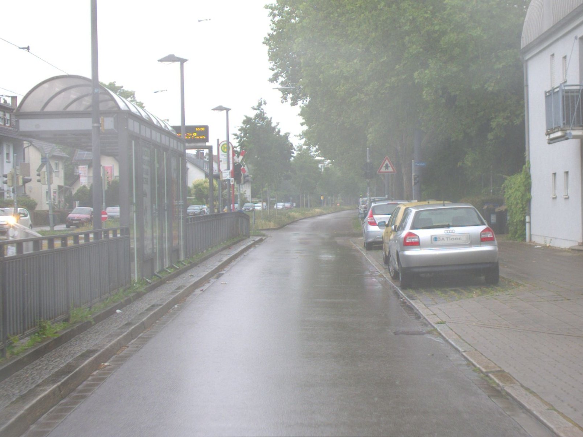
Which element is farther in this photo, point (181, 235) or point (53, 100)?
point (181, 235)

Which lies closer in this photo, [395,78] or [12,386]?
[12,386]

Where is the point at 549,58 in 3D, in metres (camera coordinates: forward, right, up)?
(35.47, 7.34, 4.52)

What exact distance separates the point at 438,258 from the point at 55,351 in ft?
34.4

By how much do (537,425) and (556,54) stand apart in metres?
26.8

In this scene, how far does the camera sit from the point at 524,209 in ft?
128

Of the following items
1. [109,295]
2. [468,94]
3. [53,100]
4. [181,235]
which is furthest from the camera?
[468,94]

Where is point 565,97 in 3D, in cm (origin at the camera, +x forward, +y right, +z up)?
(2871, 631, 277)

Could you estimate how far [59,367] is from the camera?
10.7 meters

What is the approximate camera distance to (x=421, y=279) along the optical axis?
69.8 ft

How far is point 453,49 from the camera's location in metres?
41.8

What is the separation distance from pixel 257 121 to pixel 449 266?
5285 centimetres

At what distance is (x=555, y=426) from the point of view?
8.51 metres

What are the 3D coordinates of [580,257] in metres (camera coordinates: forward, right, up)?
(27.79, 6.46, -0.86)

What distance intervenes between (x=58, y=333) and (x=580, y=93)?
18915 millimetres

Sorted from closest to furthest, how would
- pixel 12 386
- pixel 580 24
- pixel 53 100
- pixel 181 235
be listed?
1. pixel 12 386
2. pixel 53 100
3. pixel 181 235
4. pixel 580 24

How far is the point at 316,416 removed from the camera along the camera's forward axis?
890 centimetres

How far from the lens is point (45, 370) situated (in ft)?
34.4

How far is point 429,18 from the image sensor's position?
41.1 meters

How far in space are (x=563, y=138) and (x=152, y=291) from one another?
1436 cm

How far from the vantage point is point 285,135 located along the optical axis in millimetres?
73108

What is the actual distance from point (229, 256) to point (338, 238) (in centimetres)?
1949

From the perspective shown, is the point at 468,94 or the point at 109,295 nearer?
the point at 109,295
